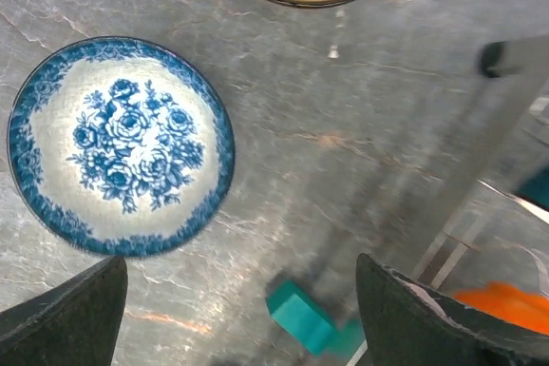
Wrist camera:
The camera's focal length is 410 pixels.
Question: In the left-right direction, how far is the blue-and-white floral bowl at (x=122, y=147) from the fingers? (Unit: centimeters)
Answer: 7.6 to the left

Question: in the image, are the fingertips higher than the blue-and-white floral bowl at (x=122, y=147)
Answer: no

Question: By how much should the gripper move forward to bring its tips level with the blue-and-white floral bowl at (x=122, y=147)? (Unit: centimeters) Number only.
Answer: 11.9

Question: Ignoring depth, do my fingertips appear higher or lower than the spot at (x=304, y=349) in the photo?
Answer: higher

